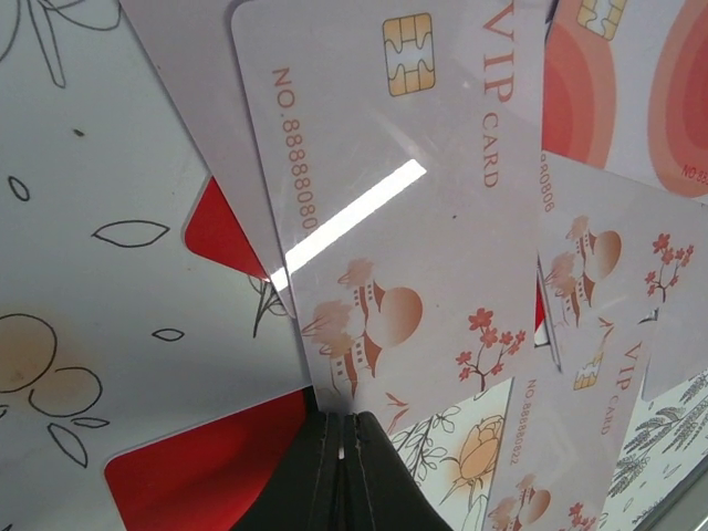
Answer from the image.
1. Between the point at x=147, y=282 and the point at x=651, y=291, which is nearer the lens?
(a) the point at x=147, y=282 (b) the point at x=651, y=291
a
2. Where along the depth axis is the point at x=247, y=215, counting from the camera?
(a) 7.4 cm (b) 11.8 cm (c) 4.6 cm
a
3. For this image, determine the depth of the point at x=135, y=125.
(a) 18.6 cm (b) 6.3 cm (c) 13.0 cm (d) 9.1 cm
b
4. Judging from the image, how far is the point at x=281, y=358 from the point at x=181, y=328?
1.9 cm
5. How far off is the point at x=281, y=358 from whoever took this picture?
(a) 32.2 cm (b) 8.7 cm (c) 4.5 cm (d) 16.7 cm
b
